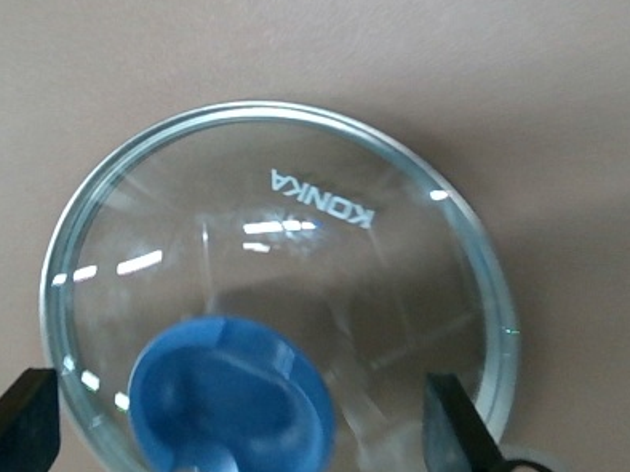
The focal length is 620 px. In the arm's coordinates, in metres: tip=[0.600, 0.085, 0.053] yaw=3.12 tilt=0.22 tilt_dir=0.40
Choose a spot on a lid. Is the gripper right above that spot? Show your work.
Lid: at (248, 234)
Where the gripper would land: (252, 367)
Error right in the image ≈ -0.014 m
Error up in the image ≈ 0.021 m
Image right, in the arm's axes = (cos(yaw), sin(yaw)) = (cos(3.12), sin(3.12)) = (-1.000, 0.022)
Image up, in the arm's axes = (-sin(yaw), cos(yaw)) = (-0.022, -1.000)
Move = error right × image right + error up × image up = -0.014 × (-1.000, 0.022) + 0.021 × (-0.022, -1.000) = (0.014, -0.021) m
Target = tip + move = (0.600, 0.085) + (0.014, -0.021) = (0.614, 0.064) m
Distance to move = √(0.014² + (-0.021)²) = 0.025 m
Lined up (within 0.02 m)? 0.025 ≥ 0.02, so no
